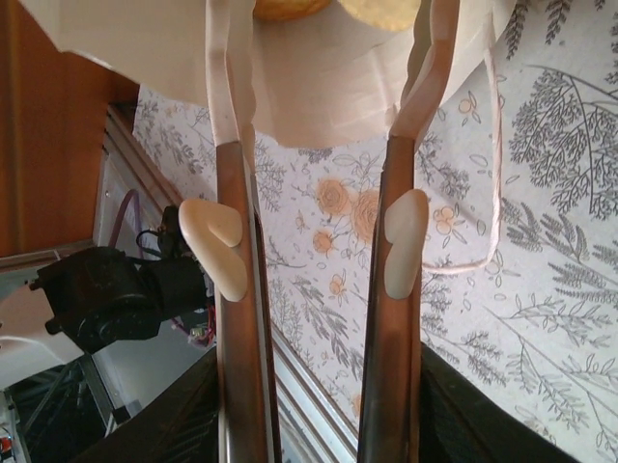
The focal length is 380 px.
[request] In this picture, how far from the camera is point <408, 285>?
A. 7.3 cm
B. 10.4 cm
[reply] A
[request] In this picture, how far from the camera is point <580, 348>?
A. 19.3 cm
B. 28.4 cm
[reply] A
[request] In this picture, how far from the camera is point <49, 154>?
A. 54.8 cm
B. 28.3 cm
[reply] A
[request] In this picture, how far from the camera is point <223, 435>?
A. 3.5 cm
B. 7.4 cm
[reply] B
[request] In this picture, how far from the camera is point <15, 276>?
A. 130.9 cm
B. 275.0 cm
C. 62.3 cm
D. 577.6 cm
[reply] C
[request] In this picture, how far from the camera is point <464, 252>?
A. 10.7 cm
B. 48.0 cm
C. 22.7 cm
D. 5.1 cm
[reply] C
